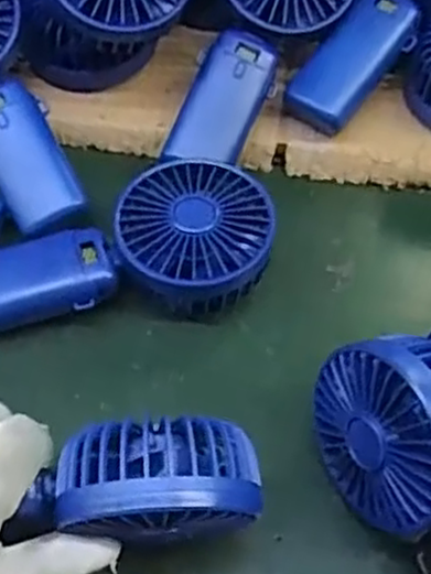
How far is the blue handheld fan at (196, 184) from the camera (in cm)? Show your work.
Edge pixels: (273, 50), (133, 279)
Actual span ≈ 15.9 cm
Apparent span = √((273 - 133)² + (279 - 50)²) = 268 px
Focal length ≈ 810 px
Depth = focal length · actual span / apparent span = 810 · 15.9 / 268 = 48.1 cm
